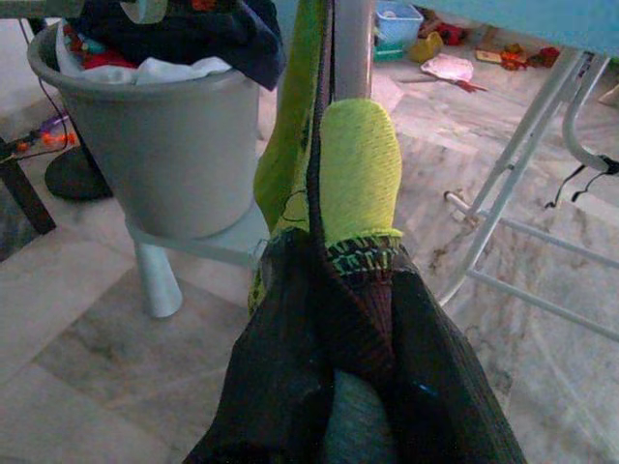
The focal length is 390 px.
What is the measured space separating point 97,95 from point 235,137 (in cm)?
20.1

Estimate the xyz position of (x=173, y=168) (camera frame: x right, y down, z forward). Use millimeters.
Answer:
(-196, -85, 563)

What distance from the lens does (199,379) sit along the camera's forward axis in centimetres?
82.0

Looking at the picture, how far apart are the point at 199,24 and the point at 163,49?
5.6 cm

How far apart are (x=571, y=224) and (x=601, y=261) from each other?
0.302m

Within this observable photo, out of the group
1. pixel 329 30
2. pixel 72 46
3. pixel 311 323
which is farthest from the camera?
pixel 72 46

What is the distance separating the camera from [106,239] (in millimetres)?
1073

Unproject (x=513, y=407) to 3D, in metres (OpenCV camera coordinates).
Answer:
(0.426, 0.377, 0.811)

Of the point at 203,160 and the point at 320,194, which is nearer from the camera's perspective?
the point at 320,194

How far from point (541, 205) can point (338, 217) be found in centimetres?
141.7

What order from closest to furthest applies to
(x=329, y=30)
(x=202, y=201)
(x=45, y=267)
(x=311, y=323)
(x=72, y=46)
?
(x=311, y=323) → (x=329, y=30) → (x=72, y=46) → (x=202, y=201) → (x=45, y=267)

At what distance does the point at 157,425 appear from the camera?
75.6 centimetres

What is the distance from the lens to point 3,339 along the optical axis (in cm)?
86.0

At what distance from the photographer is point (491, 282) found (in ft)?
2.814

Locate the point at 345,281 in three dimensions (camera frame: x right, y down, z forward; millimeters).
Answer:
(6, 9, 63)

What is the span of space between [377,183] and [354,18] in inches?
1.70

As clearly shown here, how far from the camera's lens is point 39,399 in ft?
2.562

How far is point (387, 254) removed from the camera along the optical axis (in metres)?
0.067

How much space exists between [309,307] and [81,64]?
1.892ft

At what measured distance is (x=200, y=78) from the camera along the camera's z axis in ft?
1.610

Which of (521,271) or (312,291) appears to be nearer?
(312,291)

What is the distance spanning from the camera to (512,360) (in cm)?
88.5

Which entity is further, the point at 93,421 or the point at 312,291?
the point at 93,421
